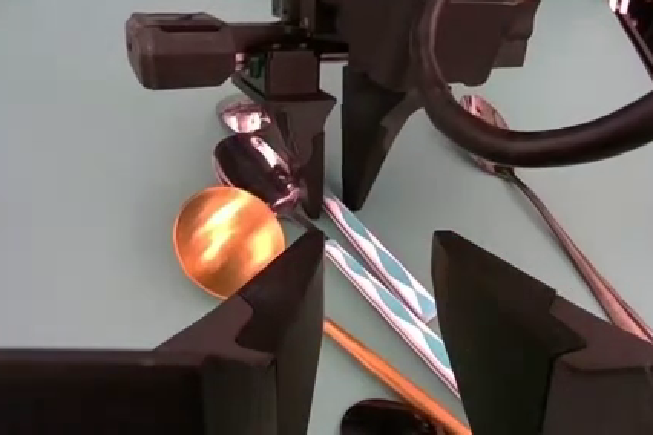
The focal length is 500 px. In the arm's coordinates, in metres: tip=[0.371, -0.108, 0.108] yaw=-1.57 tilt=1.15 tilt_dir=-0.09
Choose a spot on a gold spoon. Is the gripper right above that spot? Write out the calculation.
Gold spoon: pixel (229, 241)
Spot straight below the gripper: (302, 422)
Gap right in the image ≈ -0.037 m
Gap up in the image ≈ 0.062 m
Image right, in the arm's axes = (cos(yaw), sin(yaw)) = (cos(-1.57), sin(-1.57)) = (0.001, -1.000)
Image up, in the arm's axes = (-sin(yaw), cos(yaw)) = (1.000, 0.001)
Move = gap right × image right + gap up × image up = -0.037 × (0.001, -1.000) + 0.062 × (1.000, 0.001) = (0.062, 0.037) m
Goal = tip + move = (0.371, -0.108) + (0.062, 0.037) = (0.433, -0.071) m
Distance to move = √(0.062² + 0.037²) = 0.072 m
Lined up (within 0.02 m)? 0.072 ≥ 0.02, so no
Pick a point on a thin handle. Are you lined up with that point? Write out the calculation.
Thin handle: pixel (393, 273)
Spot straight below the gripper: (302, 422)
Gap right in the image ≈ 0.040 m
Gap up in the image ≈ 0.067 m
Image right, in the arm's axes = (cos(yaw), sin(yaw)) = (cos(-1.57), sin(-1.57)) = (0.001, -1.000)
Image up, in the arm's axes = (-sin(yaw), cos(yaw)) = (1.000, 0.001)
Move = gap right × image right + gap up × image up = 0.040 × (0.001, -1.000) + 0.067 × (1.000, 0.001) = (0.067, -0.040) m
Goal = tip + move = (0.371, -0.108) + (0.067, -0.040) = (0.438, -0.148) m
Distance to move = √(0.067² + (-0.040)²) = 0.078 m
Lined up (within 0.02 m)? 0.078 ≥ 0.02, so no
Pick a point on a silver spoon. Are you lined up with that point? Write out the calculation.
Silver spoon: pixel (600, 287)
Spot straight below the gripper: (302, 422)
Gap right in the image ≈ 0.147 m
Gap up in the image ≈ 0.069 m
Image right, in the arm's axes = (cos(yaw), sin(yaw)) = (cos(-1.57), sin(-1.57)) = (0.001, -1.000)
Image up, in the arm's axes = (-sin(yaw), cos(yaw)) = (1.000, 0.001)
Move = gap right × image right + gap up × image up = 0.147 × (0.001, -1.000) + 0.069 × (1.000, 0.001) = (0.069, -0.147) m
Goal = tip + move = (0.371, -0.108) + (0.069, -0.147) = (0.440, -0.255) m
Distance to move = √(0.069² + (-0.147)²) = 0.162 m
Lined up (within 0.02 m)? 0.162 ≥ 0.02, so no
